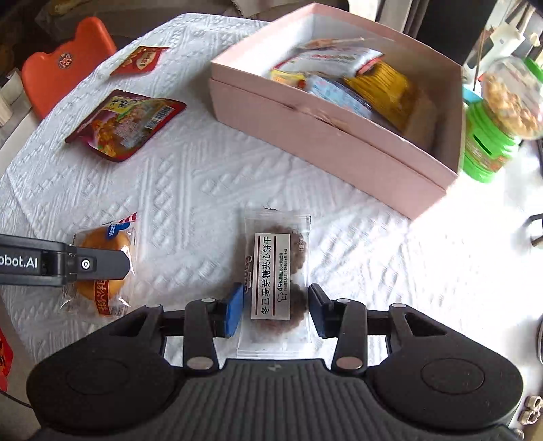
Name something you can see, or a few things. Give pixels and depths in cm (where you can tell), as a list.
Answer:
- orange chair [65, 64]
- large red snack pouch [125, 124]: 20.7 cm
- bun [100, 240]: 13.9 cm
- open pink box [326, 136]: 17.0 cm
- white textured tablecloth [189, 190]: 19.7 cm
- small red packet [138, 61]: 25.2 cm

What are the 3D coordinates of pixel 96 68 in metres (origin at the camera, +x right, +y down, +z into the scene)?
(-0.291, -0.263, 0.275)

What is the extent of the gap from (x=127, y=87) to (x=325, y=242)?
0.308 meters

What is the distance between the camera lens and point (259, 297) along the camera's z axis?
15.9 cm

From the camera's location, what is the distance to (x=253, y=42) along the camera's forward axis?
0.185 metres

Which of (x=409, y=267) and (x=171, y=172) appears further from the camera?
(x=171, y=172)

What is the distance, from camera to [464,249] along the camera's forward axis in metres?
0.181

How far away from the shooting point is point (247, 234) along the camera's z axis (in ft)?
0.603

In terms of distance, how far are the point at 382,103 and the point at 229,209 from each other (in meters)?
0.183

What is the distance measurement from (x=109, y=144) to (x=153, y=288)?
0.483ft

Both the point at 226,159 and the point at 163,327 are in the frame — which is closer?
the point at 163,327

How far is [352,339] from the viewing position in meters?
0.067

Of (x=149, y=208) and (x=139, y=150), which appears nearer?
(x=149, y=208)

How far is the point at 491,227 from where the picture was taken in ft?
0.622

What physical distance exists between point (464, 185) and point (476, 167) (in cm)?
2.9

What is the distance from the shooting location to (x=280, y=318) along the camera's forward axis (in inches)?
6.15

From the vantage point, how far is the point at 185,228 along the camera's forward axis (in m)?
0.186

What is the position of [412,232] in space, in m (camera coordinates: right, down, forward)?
(0.113, 0.003, 0.187)
